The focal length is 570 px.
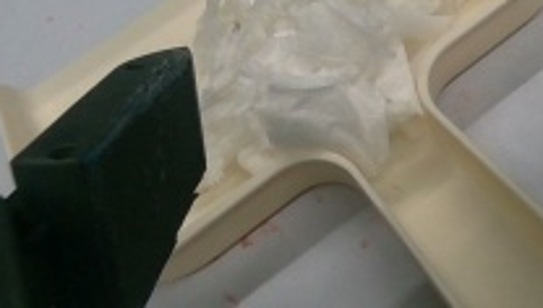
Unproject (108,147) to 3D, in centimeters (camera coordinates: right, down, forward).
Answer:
(-2.0, -0.1, 7.8)

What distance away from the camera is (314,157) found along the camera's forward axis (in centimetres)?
13.3

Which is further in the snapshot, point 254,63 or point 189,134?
point 254,63

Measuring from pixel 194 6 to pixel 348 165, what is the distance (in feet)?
0.344

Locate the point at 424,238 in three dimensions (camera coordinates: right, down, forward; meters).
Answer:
(0.036, 0.020, 0.132)

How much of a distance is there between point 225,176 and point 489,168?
0.070m

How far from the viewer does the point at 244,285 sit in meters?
0.147

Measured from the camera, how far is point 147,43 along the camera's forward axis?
8.12 inches

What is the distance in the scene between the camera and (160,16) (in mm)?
207

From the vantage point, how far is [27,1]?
248mm

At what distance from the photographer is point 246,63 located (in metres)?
0.149

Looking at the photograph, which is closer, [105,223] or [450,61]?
[105,223]

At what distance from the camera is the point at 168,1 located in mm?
209

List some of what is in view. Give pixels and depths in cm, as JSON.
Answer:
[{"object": "dustpan", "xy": [499, 249], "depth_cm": 12.4}]

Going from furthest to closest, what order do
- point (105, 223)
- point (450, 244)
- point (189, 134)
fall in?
point (450, 244) → point (189, 134) → point (105, 223)

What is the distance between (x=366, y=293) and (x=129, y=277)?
0.067 metres

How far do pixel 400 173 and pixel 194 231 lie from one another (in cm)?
5.3

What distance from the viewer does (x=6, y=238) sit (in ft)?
0.233
